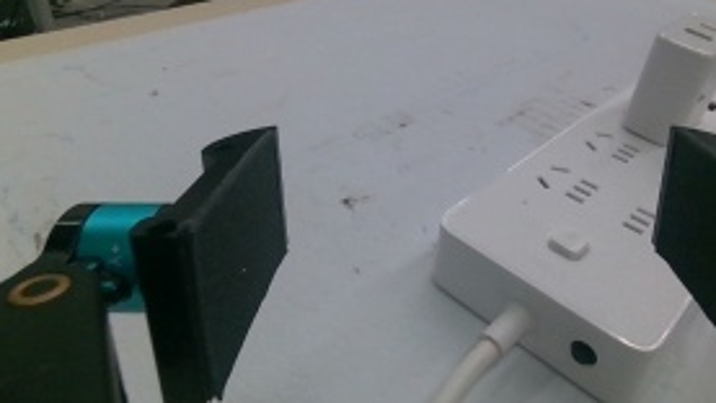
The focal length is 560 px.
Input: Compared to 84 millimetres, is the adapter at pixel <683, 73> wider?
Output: No.
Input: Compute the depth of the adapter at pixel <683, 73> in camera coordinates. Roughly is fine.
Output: Close to 10 inches.
